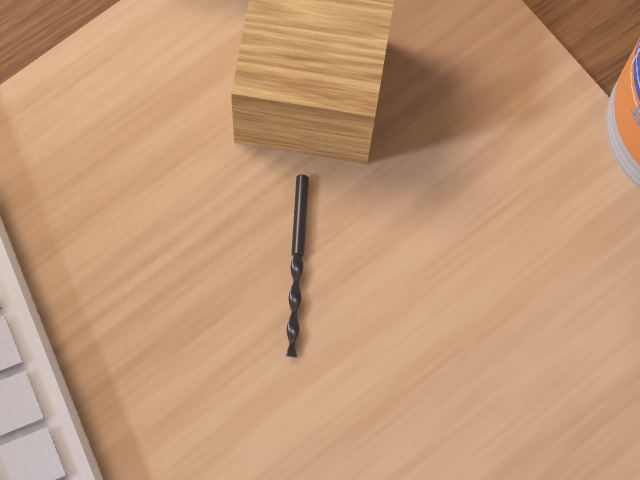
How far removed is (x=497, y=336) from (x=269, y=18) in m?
0.125

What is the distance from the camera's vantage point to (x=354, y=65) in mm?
518

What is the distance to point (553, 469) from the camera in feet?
1.735

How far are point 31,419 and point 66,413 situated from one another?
0.036ft

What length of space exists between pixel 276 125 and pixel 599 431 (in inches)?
5.58

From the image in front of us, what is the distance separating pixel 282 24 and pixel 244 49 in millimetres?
14

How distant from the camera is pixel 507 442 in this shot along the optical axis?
53.1 centimetres

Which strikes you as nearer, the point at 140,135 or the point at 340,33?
the point at 340,33

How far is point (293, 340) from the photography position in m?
0.534

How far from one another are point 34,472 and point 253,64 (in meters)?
0.141

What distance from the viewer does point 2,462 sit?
511mm

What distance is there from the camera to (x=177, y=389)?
1.748 feet

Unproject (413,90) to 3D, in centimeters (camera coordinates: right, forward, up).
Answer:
(3.1, 56.4, 5.0)

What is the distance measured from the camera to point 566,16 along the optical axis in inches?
22.64

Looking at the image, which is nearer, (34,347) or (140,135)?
(34,347)

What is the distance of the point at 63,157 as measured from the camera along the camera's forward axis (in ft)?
1.816

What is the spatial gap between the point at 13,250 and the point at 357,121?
4.66 inches

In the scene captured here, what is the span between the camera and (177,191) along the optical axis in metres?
0.551

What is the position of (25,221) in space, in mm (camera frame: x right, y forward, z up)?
(-96, 547, 6)

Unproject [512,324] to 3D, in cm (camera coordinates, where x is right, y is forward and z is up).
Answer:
(6.2, 54.2, -2.7)

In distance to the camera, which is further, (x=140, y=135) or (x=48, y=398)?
(x=140, y=135)
